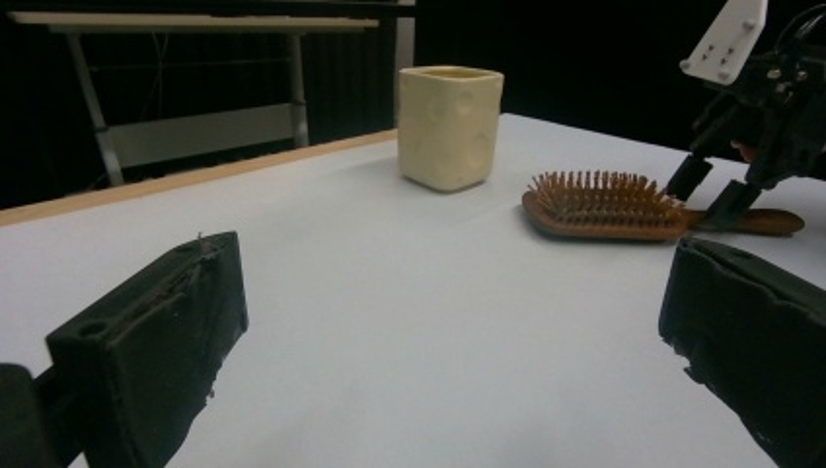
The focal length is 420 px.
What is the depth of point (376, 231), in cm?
34.3
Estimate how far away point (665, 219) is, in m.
0.339
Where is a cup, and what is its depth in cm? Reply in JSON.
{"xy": [449, 94], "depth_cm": 37.2}
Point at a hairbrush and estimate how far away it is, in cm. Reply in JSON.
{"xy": [600, 203], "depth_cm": 35.3}
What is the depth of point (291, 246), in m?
0.316
